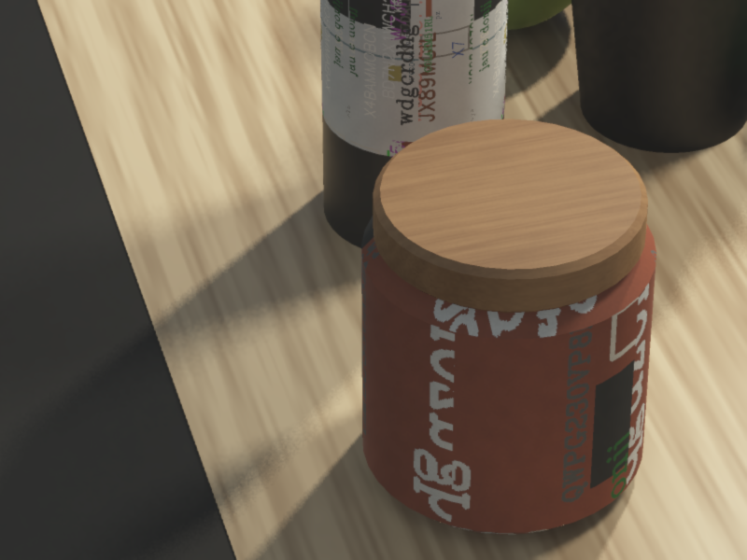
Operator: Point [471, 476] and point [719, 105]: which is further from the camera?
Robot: That's point [719, 105].
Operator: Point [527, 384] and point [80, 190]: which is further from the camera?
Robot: That's point [80, 190].
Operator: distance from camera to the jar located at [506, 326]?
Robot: Looks like 81 cm.
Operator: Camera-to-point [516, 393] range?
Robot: Approximately 82 cm.
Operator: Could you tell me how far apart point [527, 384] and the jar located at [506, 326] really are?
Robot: Around 2 cm, point to point.
